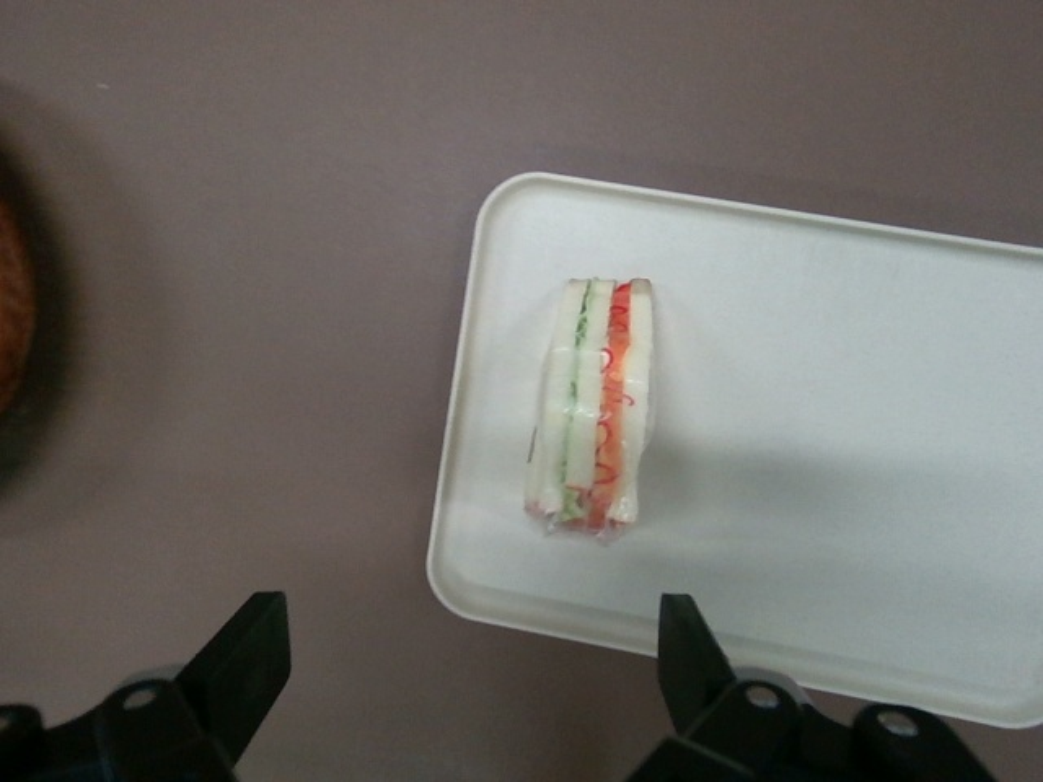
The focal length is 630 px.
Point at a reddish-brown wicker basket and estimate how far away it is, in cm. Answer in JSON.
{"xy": [13, 311], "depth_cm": 35.6}
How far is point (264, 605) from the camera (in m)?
0.14
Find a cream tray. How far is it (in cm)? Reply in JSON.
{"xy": [848, 489], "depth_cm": 36.1}
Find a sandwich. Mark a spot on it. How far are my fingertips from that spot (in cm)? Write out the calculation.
Where the fingertips would meet: pixel (479, 601), depth ≈ 16.3 cm
Sandwich: pixel (594, 409), depth ≈ 29.8 cm
Forward = object depth - fingertip depth = 29.8 - 16.3 = 13.5 cm
Right of the fingertips ≈ 4.4 cm
Down from the fingertips ≈ -4.8 cm
Total distance = √(forward² + right² + down²) = √(13.5² + 4.4² + (-4.8)²) = 15.0 cm
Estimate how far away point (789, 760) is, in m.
0.09
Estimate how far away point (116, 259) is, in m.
0.39
